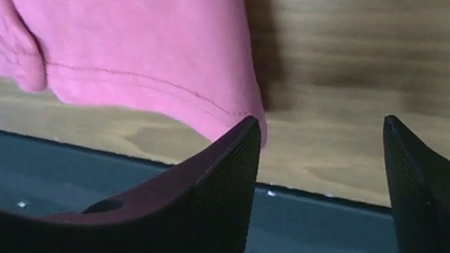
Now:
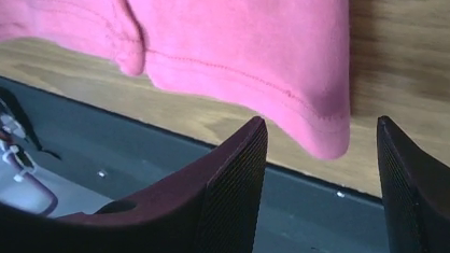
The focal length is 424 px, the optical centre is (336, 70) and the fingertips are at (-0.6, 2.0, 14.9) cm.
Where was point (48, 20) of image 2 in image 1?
out of view
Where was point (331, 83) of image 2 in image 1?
[235, 79]
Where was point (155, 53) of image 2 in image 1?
[57, 65]
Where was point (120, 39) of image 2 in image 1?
[14, 53]
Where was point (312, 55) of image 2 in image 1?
[214, 52]
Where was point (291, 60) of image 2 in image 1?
[195, 60]
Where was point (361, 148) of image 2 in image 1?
[282, 143]
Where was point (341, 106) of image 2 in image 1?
[250, 101]
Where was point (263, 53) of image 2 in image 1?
[167, 55]
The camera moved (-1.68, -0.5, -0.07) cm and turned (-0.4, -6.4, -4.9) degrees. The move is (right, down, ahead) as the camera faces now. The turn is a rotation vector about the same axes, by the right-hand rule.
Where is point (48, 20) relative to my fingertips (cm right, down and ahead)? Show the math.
Match in image 1: out of view, so can't triangulate
Estimated depth ~ 22.7 cm
Right of the camera ~ -15.6 cm
Down from the camera ~ -2.7 cm
Offset = (right, down, depth) - fingertips = (-15.6, -2.7, 22.7) - (-0.6, 2.0, 14.9) = (-15.0, -4.7, 7.8) cm
Would the fingertips close on that exact spot? no
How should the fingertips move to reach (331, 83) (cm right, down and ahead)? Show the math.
Match in image 1: (235, 79)
Lens distortion: small
Without the rotation = (235, 79) rotated by (0.4, 6.4, 4.9) degrees = (284, 69)
Disparity in x = 284 - 331 = -47 px
Pixels from centre = 284 - 336 = -52 px
Depth = (focal length * move right - pixels from centre * move ahead) / disparity = (424 * (-1.68) - (-52) * (-0.07)) / (-47) = (-712.32 - 3.64) / (-47) = -715.96 / (-47) = 15.2 cm
Right of the camera = (x - centre x) * depth / focal length = (331 - 336) * 15.2 / 424 = -0.2 cm
Down from the camera = (y - centre y) * depth / focal length = (83 - 70) * 15.2 / 424 = 0.5 cm
Offset = (right, down, depth) - fingertips = (-0.2, 0.5, 15.2) - (-0.6, 2.0, 14.9) = (0.4, -1.5, 0.3) cm
Would the fingertips close on that exact spot? maybe
